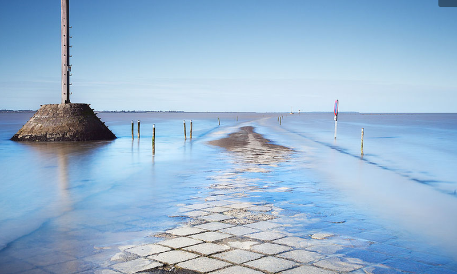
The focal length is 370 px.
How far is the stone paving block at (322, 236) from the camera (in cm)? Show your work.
Endpoints: (310, 236), (333, 236)
Physical size ~ 36.8 cm
Size in the image = 333 - 310 = 23 px
Distance from the camera = focal length * physical size / size in the image = 370 * 36.8 / 23 = 592.0 cm
